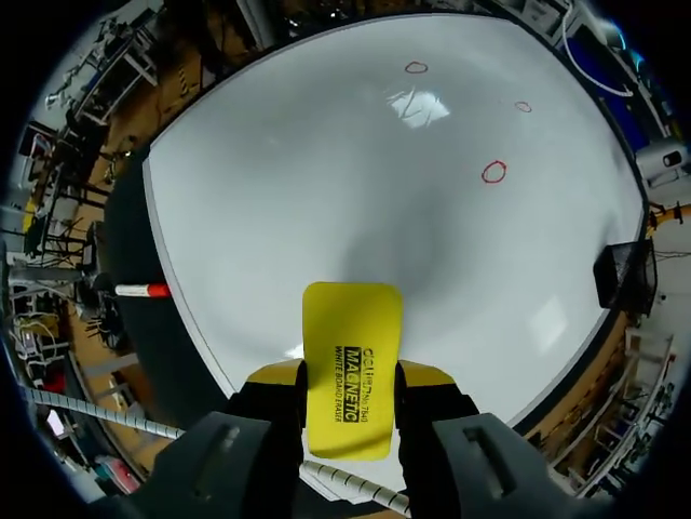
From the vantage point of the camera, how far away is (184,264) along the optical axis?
19.9cm

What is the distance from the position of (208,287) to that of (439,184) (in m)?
0.243

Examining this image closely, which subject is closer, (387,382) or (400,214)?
(387,382)

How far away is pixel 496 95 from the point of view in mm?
187

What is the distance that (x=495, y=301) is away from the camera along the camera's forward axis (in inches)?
7.08

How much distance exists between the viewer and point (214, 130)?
0.205 m

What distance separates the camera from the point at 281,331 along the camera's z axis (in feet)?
0.622

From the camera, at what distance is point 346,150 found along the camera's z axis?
0.635 ft

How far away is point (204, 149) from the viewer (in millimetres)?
204

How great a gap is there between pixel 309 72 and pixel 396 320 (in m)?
0.286

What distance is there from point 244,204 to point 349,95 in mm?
160

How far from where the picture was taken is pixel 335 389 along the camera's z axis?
0.340 feet

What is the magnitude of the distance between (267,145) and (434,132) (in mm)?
170

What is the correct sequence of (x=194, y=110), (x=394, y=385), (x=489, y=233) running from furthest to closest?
(x=194, y=110)
(x=489, y=233)
(x=394, y=385)

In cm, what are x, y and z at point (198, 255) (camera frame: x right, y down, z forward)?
(-15.8, -0.9, 19.8)

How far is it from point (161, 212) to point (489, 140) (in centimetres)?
39.2

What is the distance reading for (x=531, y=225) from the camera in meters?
0.180

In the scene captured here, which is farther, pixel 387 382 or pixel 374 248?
pixel 374 248

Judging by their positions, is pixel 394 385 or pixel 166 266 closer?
pixel 394 385

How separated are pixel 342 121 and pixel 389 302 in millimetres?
184

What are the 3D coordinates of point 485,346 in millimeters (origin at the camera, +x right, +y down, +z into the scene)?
(127, 77, 178)

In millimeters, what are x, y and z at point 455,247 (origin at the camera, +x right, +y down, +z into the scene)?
(91, -15, 184)

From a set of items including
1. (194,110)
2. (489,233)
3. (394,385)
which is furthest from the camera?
(194,110)
